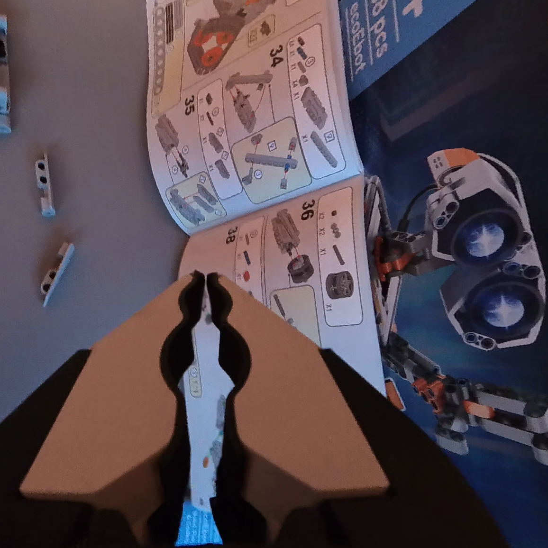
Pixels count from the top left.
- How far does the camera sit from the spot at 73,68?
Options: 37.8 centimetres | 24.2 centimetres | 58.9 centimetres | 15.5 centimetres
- 24.2 centimetres
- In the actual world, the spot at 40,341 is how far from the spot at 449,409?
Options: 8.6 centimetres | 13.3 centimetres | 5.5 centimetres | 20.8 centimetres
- 20.8 centimetres
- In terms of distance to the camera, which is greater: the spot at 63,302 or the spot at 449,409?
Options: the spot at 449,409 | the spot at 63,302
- the spot at 63,302
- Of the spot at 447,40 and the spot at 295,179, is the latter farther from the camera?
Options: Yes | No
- Yes
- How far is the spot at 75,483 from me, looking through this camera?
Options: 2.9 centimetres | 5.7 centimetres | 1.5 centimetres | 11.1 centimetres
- 5.7 centimetres
